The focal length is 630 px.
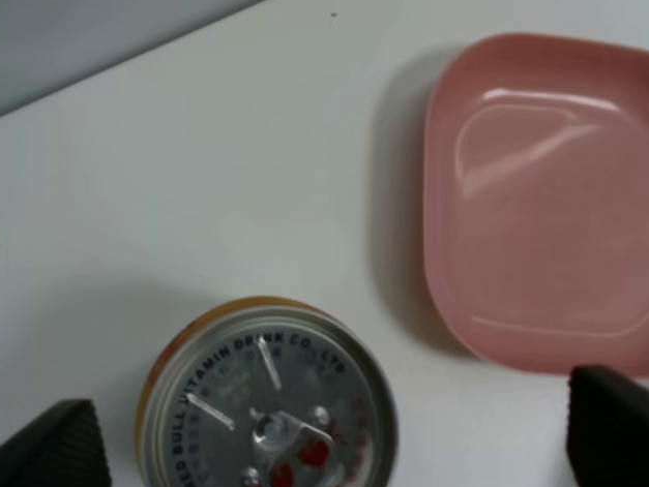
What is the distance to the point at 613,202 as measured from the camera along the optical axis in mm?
265

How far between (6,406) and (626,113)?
265 millimetres

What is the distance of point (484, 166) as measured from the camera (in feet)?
0.837

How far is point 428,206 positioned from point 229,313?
124mm

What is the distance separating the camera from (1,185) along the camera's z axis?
0.710ft

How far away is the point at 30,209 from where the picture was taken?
21.7 centimetres

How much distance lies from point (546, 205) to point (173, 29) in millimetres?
163

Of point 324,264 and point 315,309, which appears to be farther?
point 324,264

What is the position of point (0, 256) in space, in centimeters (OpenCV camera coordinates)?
(-10.8, 0.5, 21.2)

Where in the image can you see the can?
(266, 411)

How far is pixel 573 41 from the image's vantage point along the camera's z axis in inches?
9.91

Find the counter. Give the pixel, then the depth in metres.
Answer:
[200, 150], 0.234 metres

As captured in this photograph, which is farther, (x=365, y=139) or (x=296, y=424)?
(x=365, y=139)

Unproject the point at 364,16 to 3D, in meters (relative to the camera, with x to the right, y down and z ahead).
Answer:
(0.016, -0.093, 0.257)

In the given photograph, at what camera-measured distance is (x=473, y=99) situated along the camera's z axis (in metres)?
0.258

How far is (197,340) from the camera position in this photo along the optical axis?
14.0 cm

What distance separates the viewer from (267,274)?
0.231 meters

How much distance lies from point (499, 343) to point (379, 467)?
4.38 inches

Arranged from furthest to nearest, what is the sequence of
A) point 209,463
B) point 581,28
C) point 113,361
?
point 581,28 → point 113,361 → point 209,463
